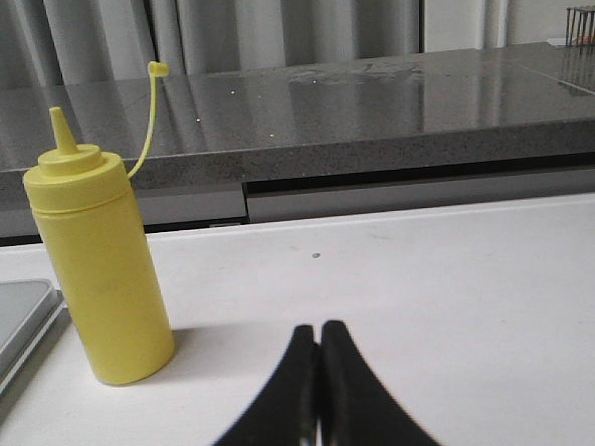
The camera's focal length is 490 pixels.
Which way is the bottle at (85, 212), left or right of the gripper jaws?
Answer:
left
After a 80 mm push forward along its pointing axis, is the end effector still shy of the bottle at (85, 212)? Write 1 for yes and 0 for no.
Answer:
1
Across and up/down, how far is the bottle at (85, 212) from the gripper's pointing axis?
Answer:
149 mm left, 30 mm down
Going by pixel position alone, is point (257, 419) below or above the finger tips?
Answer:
below
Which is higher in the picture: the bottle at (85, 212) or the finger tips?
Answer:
the bottle at (85, 212)
